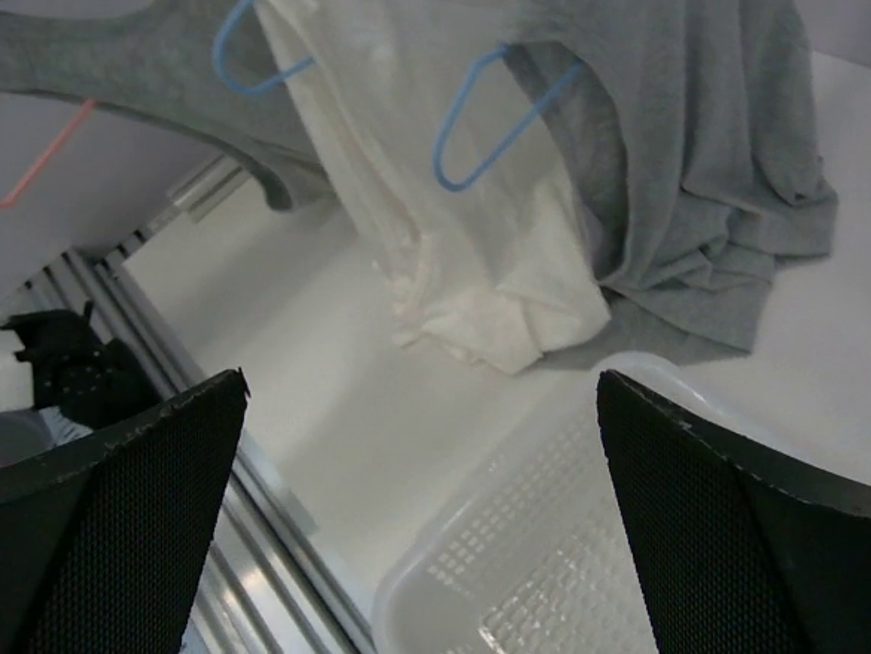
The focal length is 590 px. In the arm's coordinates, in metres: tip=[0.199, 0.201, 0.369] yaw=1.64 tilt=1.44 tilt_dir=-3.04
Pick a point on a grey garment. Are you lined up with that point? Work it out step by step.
Grey garment: pixel (661, 9)
Where the gripper would land, going straight down: (541, 572)
Offset right in the image: about 0.113 m
Offset up in the image: about 0.235 m
Image right, in the arm's axes = (cos(yaw), sin(yaw)) = (cos(1.64), sin(1.64)) = (-0.069, 0.998)
Image up, in the arm's axes = (-sin(yaw), cos(yaw)) = (-0.998, -0.069)
Move = offset right * image right + offset up * image up = 0.113 * (-0.069, 0.998) + 0.235 * (-0.998, -0.069) = (-0.242, 0.097) m
Goal = tip + move = (0.199, 0.201) + (-0.242, 0.097) = (-0.043, 0.298) m
Length of the move = sqrt((-0.242)^2 + 0.097^2) = 0.261 m
Lined up (within 0.02 m)? 0.261 >= 0.02, so no
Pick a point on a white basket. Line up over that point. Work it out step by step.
White basket: pixel (523, 571)
Where the gripper would land, going straight down: (541, 572)
Offset right in the image: about -0.013 m
Offset up in the image: about 0.001 m
Image right, in the arm's axes = (cos(yaw), sin(yaw)) = (cos(1.64), sin(1.64)) = (-0.069, 0.998)
Image up, in the arm's axes = (-sin(yaw), cos(yaw)) = (-0.998, -0.069)
Move = offset right * image right + offset up * image up = -0.013 * (-0.069, 0.998) + 0.001 * (-0.998, -0.069) = (0.000, -0.013) m
Goal = tip + move = (0.199, 0.201) + (0.000, -0.013) = (0.199, 0.188) m
Length of the move = sqrt(0.000^2 + (-0.013)^2) = 0.013 m
Lined up already (within 0.02 m)? 0.013 < 0.02, so yes
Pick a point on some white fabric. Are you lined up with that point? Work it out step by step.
White fabric: pixel (486, 267)
Where the gripper would land, going straight down: (541, 572)
Offset right in the image: about -0.016 m
Offset up in the image: about 0.219 m
Image right, in the arm's axes = (cos(yaw), sin(yaw)) = (cos(1.64), sin(1.64)) = (-0.069, 0.998)
Image up, in the arm's axes = (-sin(yaw), cos(yaw)) = (-0.998, -0.069)
Move = offset right * image right + offset up * image up = -0.016 * (-0.069, 0.998) + 0.219 * (-0.998, -0.069) = (-0.217, -0.031) m
Goal = tip + move = (0.199, 0.201) + (-0.217, -0.031) = (-0.018, 0.170) m
Length of the move = sqrt((-0.217)^2 + (-0.031)^2) = 0.219 m
Lined up (within 0.02 m)? 0.219 >= 0.02, so no
